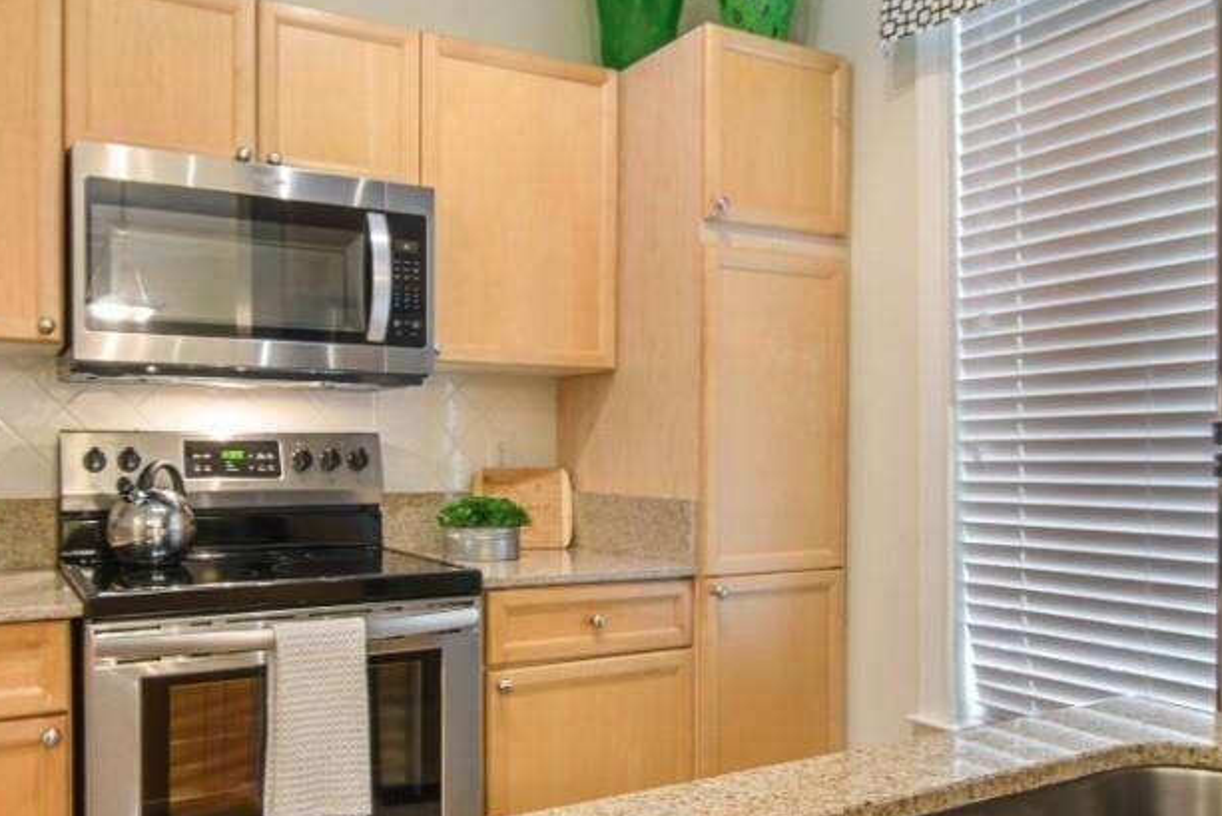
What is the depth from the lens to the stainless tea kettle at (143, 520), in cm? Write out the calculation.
Opposite edges: (152, 462), (151, 567)
Physical size across the view ≈ 23.5 cm
Size in the image = √((152 - 151)² + (567 - 462)²) = 105 px
Focal length ≈ 1010 px
Depth = focal length × physical size / size in the image = 1010 × 23.5 / 105 = 226.0 cm
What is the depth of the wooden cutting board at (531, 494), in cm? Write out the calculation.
Opposite edges: (472, 490), (574, 490)
Physical size across the view ≈ 29.3 cm
Size in the image = 574 - 472 = 102 px
Depth = focal length × physical size / size in the image = 1010 × 29.3 / 102 = 290.1 cm
